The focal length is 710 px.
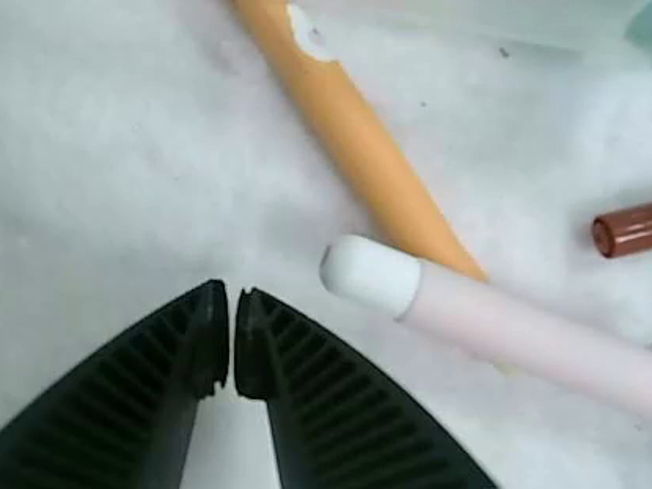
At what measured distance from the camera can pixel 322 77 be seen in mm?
153

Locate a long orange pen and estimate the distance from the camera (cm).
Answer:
[349,121], 15.2 cm

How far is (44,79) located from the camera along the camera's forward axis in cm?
15.7

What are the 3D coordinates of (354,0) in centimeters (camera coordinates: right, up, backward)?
(0.6, 5.6, -16.3)

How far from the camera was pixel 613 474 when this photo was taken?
0.17m

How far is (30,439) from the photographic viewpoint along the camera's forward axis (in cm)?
9.3

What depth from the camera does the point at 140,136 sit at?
158 mm

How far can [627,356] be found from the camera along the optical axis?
0.15 m

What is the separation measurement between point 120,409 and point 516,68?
0.389 ft

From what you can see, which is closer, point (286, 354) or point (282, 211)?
point (286, 354)

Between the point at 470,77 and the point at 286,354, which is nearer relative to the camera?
the point at 286,354

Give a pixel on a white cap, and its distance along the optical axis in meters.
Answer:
(369,275), 0.142 meters

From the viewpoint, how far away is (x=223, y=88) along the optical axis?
0.16m

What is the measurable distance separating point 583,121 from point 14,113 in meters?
0.13

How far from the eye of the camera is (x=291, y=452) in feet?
0.33

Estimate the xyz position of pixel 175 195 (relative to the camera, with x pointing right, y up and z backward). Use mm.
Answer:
(-34, 11, -159)

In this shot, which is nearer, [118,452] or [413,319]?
[118,452]

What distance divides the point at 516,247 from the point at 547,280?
1.0cm

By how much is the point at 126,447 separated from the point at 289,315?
0.04 metres
